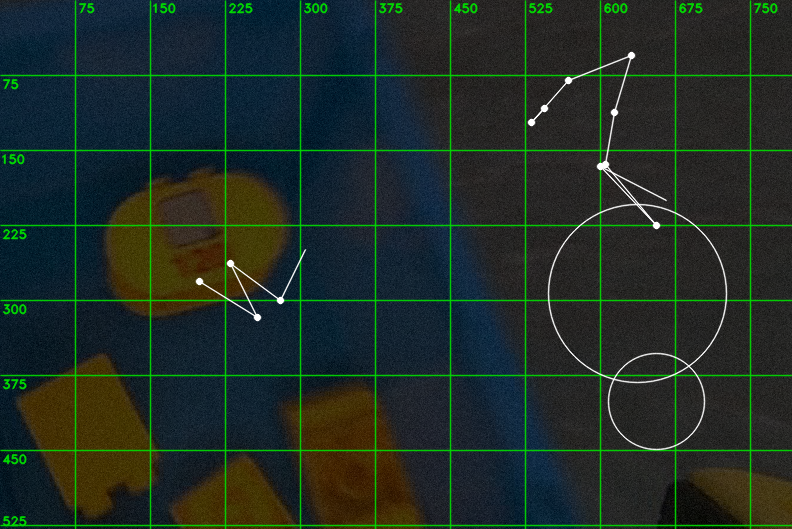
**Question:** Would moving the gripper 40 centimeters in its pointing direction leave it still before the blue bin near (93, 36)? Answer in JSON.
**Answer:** {"result": false}

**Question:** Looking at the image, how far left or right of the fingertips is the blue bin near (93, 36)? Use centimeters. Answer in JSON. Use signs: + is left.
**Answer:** {"left_cm": 6.3}

